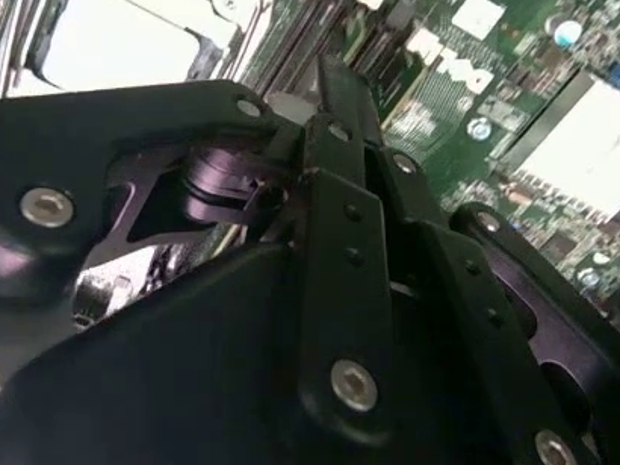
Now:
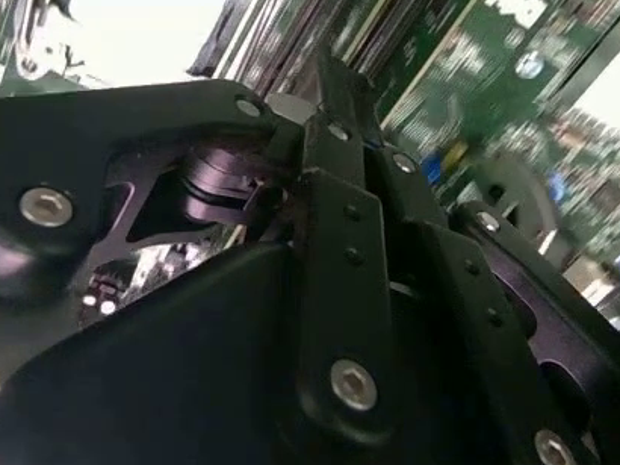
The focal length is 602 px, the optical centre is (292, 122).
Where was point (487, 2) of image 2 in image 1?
[439, 70]
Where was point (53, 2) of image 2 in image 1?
[27, 65]
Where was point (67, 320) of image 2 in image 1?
on the gripper
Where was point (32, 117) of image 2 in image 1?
on the gripper
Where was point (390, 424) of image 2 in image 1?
on the gripper
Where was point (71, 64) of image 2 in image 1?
hidden
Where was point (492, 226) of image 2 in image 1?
on the gripper
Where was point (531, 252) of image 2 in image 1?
on the gripper
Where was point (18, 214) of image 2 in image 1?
on the gripper
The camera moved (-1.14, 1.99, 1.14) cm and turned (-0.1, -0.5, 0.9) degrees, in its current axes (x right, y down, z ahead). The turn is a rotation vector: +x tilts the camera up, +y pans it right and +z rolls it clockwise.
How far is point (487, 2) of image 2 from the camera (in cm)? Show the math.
Match in image 1: (439, 70)
Lens distortion: small
Corrected for the turn = (439, 70) rotated by (0.1, 0.5, -0.9) degrees = (444, 66)
Shift in y = 66 - 2 = 64 px
Pixels from centre = 66 - 122 = -56 px
Depth = (focal length · move down - pixels from centre · move ahead) / shift = (602 · 1.99 - (-56) · 1.14) / 64 = (1197.98 - (-63.84)) / 64 = 1261.82 / 64 = 19.7 cm
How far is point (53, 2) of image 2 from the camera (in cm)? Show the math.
Match in image 1: (27, 65)
Lens distortion: small
Corrected for the turn = (27, 65) rotated by (0.1, 0.5, -0.9) degrees = (32, 68)
Shift in y = 68 - 2 = 66 px
Pixels from centre = 68 - 122 = -54 px
Depth = (focal length · move down - pixels from centre · move ahead) / shift = (602 · 1.99 - (-54) · 1.14) / 66 = (1197.98 - (-61.56)) / 66 = 1259.54 / 66 = 19.1 cm
